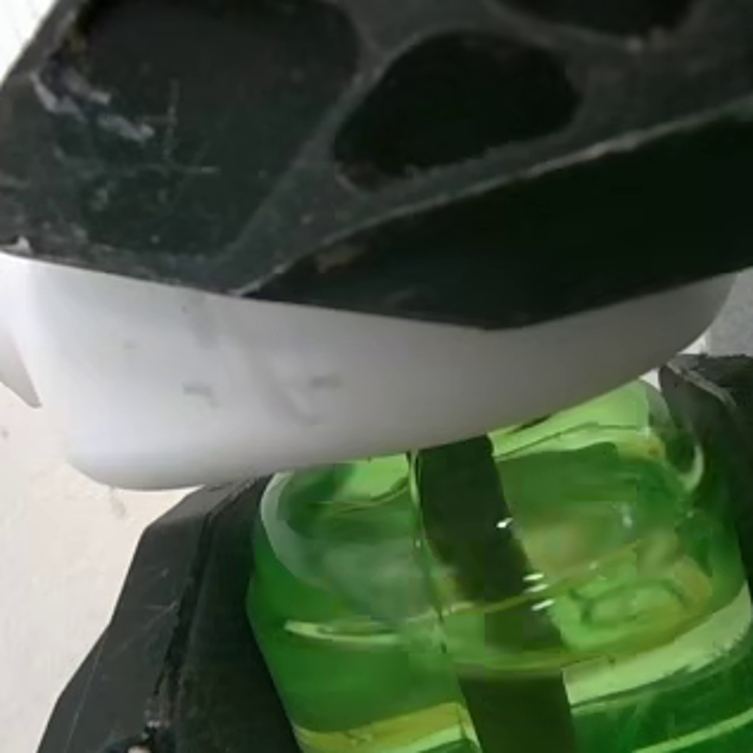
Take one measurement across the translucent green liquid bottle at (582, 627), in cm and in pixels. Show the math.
Actual span ≈ 3.7 cm
Edges: (285, 704), (745, 585)
Apparent span = √((745 - 285)² + (704 - 585)²) = 475 px
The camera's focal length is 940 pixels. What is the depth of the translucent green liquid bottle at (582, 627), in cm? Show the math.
Depth = focal length × actual span / apparent span = 940 × 3.7 / 475 = 7.3 cm
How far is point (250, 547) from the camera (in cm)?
7.9
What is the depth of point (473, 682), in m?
0.07
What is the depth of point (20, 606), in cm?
28.4
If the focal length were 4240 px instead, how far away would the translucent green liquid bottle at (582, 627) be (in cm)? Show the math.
Depth = focal length × actual span / apparent span = 4240 × 3.7 / 475 = 33.0 cm
